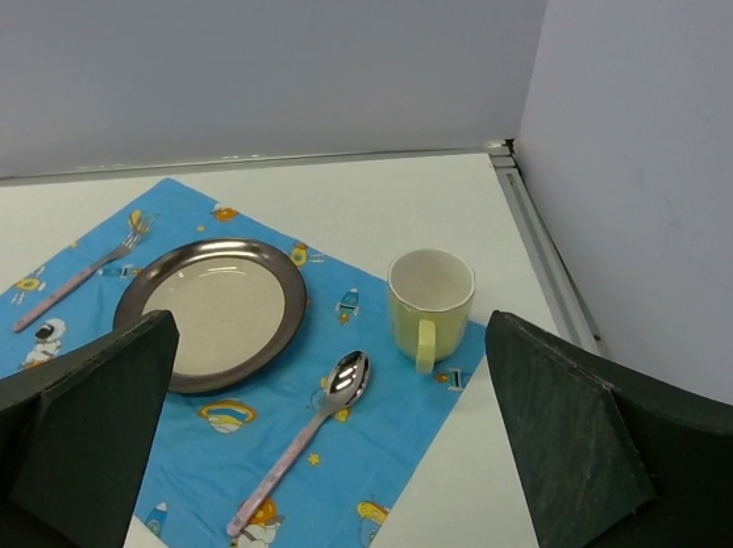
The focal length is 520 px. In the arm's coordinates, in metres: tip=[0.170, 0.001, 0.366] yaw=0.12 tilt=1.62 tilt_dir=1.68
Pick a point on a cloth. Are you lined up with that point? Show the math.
Cloth: pixel (219, 440)
Going straight down, the gripper lands: below the picture
Gap right in the picture ≈ -0.135 m
Gap up in the picture ≈ 0.125 m
Picture right, in the arm's axes = (cos(yaw), sin(yaw)) = (cos(0.12), sin(0.12)) = (0.993, 0.120)
Picture up, in the arm's axes = (-sin(yaw), cos(yaw)) = (-0.120, 0.993)
Move = gap right * picture right + gap up * picture up = -0.135 * (0.993, 0.120) + 0.125 * (-0.120, 0.993) = (-0.149, 0.108) m
Target = tip + move = (0.170, 0.001) + (-0.149, 0.108) = (0.021, 0.109) m
Distance to move = sqrt((-0.149)^2 + 0.108^2) = 0.184 m
Lined up (within 0.02 m)? 0.184 >= 0.02, so no
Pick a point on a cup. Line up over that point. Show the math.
Cup: pixel (429, 281)
Going straight down, the gripper lands: below the picture
Gap right in the picture ≈ 0.081 m
Gap up in the picture ≈ 0.258 m
Picture right, in the arm's axes = (cos(yaw), sin(yaw)) = (cos(0.12), sin(0.12)) = (0.993, 0.120)
Picture up, in the arm's axes = (-sin(yaw), cos(yaw)) = (-0.120, 0.993)
Move = gap right * picture right + gap up * picture up = 0.081 * (0.993, 0.120) + 0.258 * (-0.120, 0.993) = (0.049, 0.266) m
Target = tip + move = (0.170, 0.001) + (0.049, 0.266) = (0.219, 0.267) m
Distance to move = sqrt(0.049^2 + 0.266^2) = 0.270 m
Lined up to begin with (within 0.02 m)? 0.270 >= 0.02, so no
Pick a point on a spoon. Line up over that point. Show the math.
Spoon: pixel (348, 380)
Going straight down, the gripper lands: below the picture
Gap right in the picture ≈ -0.007 m
Gap up in the picture ≈ 0.178 m
Picture right, in the arm's axes = (cos(yaw), sin(yaw)) = (cos(0.12), sin(0.12)) = (0.993, 0.120)
Picture up, in the arm's axes = (-sin(yaw), cos(yaw)) = (-0.120, 0.993)
Move = gap right * picture right + gap up * picture up = -0.007 * (0.993, 0.120) + 0.178 * (-0.120, 0.993) = (-0.028, 0.176) m
Target = tip + move = (0.170, 0.001) + (-0.028, 0.176) = (0.142, 0.177) m
Distance to move = sqrt((-0.028)^2 + 0.176^2) = 0.178 m
Lined up to begin with (within 0.02 m)? 0.178 >= 0.02, so no
